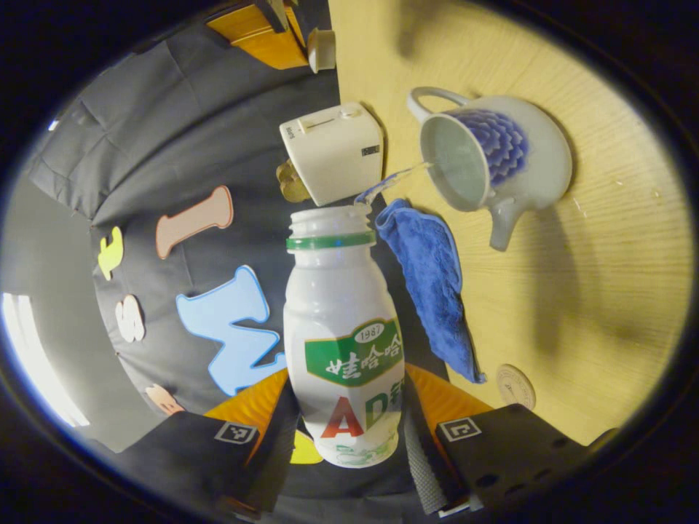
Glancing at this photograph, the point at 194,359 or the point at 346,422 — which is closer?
the point at 346,422

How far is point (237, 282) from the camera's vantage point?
0.56 meters

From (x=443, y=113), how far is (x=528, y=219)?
127 millimetres

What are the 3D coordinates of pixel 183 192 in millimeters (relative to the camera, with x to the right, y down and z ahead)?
(-538, -262, 586)

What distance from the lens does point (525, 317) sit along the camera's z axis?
184 millimetres

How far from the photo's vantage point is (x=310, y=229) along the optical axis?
9.3 centimetres

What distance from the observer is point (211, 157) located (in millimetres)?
589

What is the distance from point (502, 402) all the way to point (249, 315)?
23.48 inches

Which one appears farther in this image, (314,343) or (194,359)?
(194,359)

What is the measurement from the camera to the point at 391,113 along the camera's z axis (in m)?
0.28

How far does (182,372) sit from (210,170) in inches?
30.08

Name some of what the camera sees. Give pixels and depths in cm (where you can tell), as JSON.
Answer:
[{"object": "lidless teapot", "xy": [495, 156], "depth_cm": 7.2}, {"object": "table", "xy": [604, 276]}, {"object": "blue towel", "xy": [433, 292], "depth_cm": 38.0}, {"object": "water bottle", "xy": [342, 342]}, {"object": "coaster", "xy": [515, 386], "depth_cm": 19.9}]

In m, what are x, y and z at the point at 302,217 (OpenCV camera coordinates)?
(-0.020, -0.021, 0.095)

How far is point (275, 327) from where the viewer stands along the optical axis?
0.55m

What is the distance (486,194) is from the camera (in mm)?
87

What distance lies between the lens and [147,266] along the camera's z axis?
22.57 inches

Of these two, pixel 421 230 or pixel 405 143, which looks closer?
pixel 405 143

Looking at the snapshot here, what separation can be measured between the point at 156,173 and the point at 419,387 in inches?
39.47
